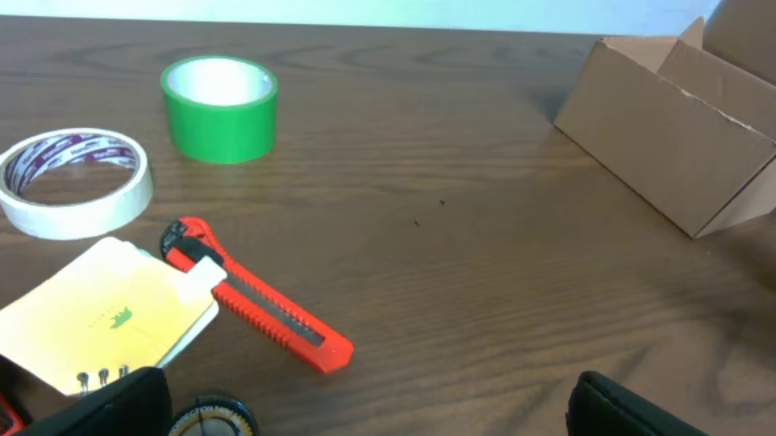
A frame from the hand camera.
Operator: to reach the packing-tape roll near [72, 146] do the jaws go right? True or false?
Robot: false
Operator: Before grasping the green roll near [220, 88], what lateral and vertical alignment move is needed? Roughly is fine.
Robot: 13 cm left and 2 cm up
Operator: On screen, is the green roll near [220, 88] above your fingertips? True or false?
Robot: true
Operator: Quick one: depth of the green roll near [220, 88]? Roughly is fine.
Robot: approx. 38 cm
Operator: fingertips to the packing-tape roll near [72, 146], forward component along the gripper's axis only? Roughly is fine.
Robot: approx. 25 cm
